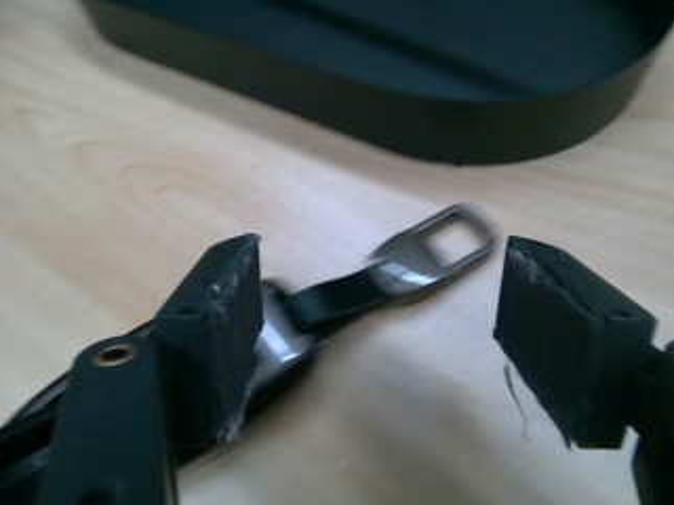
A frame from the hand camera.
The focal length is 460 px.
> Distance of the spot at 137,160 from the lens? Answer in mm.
185 mm
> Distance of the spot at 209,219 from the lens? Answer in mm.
165 mm
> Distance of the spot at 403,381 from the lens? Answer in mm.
127 mm
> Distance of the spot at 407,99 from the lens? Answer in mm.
147 mm
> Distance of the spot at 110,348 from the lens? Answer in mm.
68 mm
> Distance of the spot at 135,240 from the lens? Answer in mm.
164 mm
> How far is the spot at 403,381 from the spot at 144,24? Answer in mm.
180 mm
